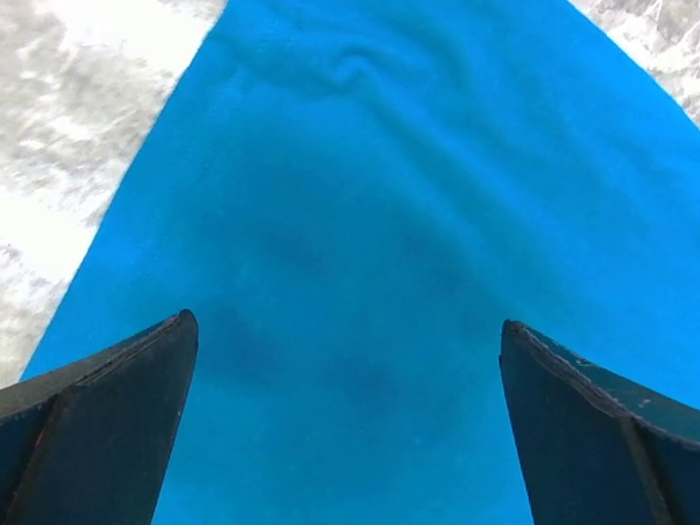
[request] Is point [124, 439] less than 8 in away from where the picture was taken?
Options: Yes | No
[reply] Yes
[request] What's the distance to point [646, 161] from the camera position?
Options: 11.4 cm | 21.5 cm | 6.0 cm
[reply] 21.5 cm
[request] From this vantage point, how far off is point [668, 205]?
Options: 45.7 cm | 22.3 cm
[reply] 22.3 cm
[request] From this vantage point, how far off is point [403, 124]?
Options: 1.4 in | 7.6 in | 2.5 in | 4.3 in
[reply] 7.6 in
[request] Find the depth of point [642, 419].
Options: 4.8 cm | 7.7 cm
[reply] 7.7 cm
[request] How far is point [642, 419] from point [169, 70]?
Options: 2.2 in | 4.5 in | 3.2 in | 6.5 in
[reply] 6.5 in
